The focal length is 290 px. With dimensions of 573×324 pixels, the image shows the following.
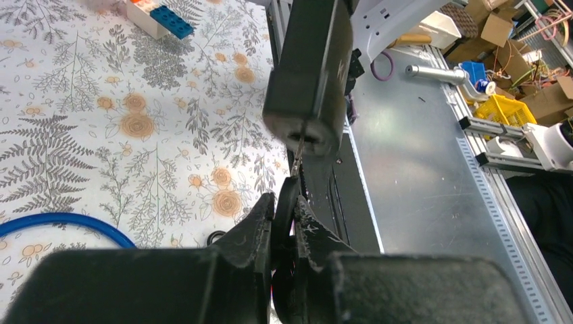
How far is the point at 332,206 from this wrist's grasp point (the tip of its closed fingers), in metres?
0.353

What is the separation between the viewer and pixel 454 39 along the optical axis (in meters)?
0.935

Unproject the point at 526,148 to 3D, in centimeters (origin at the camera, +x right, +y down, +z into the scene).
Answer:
(70.3, -4.8, 84.8)

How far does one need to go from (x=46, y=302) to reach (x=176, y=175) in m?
0.400

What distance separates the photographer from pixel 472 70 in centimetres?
251.1

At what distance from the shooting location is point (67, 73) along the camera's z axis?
16.27 inches

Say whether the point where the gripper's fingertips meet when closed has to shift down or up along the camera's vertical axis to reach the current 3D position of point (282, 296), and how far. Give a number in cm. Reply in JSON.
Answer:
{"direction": "down", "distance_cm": 2.9}

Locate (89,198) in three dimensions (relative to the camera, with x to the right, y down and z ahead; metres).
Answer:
(-0.243, 0.041, 0.352)

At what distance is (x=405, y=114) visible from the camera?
0.697 metres

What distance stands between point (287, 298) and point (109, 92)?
1.457 feet

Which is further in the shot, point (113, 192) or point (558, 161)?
point (558, 161)

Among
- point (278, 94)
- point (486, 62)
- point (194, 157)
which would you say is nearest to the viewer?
point (278, 94)

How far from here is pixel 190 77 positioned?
0.498 m

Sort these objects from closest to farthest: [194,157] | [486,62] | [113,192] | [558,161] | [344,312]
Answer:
[344,312] → [113,192] → [194,157] → [558,161] → [486,62]

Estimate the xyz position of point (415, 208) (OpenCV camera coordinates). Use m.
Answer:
(0.250, 0.086, 0.565)

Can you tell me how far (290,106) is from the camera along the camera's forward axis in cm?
9.1

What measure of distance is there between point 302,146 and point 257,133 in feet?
1.274

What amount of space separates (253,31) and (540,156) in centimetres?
85.3

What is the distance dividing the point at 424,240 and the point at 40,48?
2.280 feet

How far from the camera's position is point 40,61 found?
0.406m

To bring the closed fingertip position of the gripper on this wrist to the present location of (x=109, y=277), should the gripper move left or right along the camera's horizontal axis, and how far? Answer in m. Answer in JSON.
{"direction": "left", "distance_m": 0.018}

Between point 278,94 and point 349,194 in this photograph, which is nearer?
point 278,94

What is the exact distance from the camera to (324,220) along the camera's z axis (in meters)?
0.470

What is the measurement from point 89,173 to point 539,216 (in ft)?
3.421

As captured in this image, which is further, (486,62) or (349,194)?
(486,62)

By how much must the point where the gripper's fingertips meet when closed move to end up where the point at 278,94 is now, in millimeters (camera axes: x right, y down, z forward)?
(-1, -41, -57)

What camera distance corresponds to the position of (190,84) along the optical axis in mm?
490
